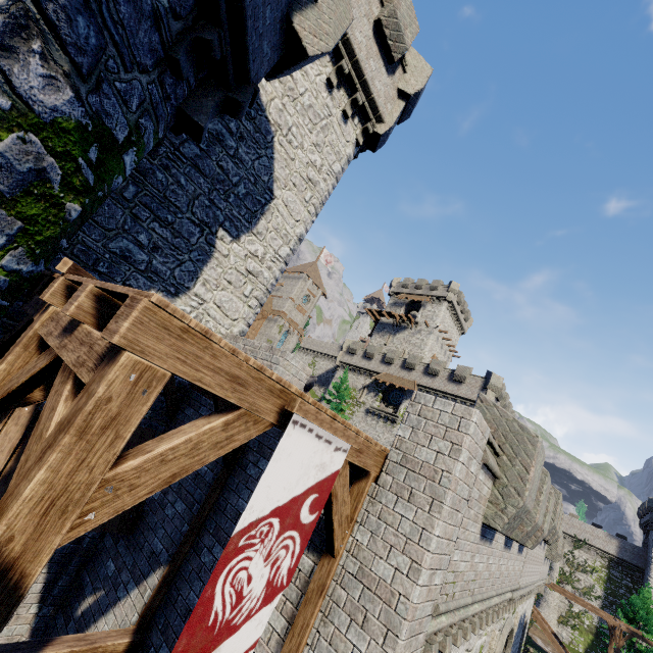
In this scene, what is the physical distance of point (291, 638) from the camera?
13.7 feet

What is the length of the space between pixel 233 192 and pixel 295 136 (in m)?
2.83

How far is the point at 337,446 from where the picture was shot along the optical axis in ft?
11.8

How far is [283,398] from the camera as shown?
314cm

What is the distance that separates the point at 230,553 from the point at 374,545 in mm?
2338

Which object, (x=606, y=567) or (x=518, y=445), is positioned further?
(x=606, y=567)

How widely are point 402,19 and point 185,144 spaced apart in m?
9.10

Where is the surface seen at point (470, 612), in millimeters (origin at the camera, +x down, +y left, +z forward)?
(5711, -2881, 6516)

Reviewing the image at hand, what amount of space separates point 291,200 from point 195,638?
374 inches

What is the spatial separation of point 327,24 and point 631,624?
171ft

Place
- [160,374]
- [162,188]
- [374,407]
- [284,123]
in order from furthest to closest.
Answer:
[374,407], [284,123], [162,188], [160,374]

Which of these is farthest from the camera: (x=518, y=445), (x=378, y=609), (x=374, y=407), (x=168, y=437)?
(x=374, y=407)

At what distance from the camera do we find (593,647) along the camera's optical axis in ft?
145

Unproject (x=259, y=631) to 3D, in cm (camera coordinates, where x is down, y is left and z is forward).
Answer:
(290, 64, 311)

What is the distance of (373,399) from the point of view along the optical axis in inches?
1618

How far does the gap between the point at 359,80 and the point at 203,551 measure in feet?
43.8

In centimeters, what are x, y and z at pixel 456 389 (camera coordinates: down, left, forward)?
(691, -1433, 3597)

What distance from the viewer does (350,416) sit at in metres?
41.5

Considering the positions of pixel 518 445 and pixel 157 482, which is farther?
pixel 518 445

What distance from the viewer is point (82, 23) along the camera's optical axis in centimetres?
334

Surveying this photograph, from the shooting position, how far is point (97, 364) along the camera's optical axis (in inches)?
92.2

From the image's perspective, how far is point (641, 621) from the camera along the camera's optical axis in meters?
31.5
